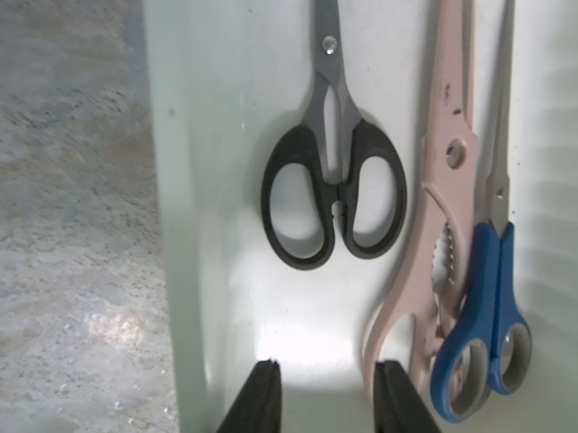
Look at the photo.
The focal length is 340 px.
Operator: In the left-right direction, how far is the blue scissors at (491, 339) from the fingers (cm)?
Robot: Around 7.2 centimeters right.
Operator: Is the big black-handled scissors at (364, 142) at a distance of less than 3.7 centimeters from the tips of the gripper fingers?
Robot: nope
Operator: Along the line the hand is pointing, how far ahead of the fingertips does the blue scissors at (491, 339) lie (cm)?
Robot: 4.1 centimeters in the pointing direction.
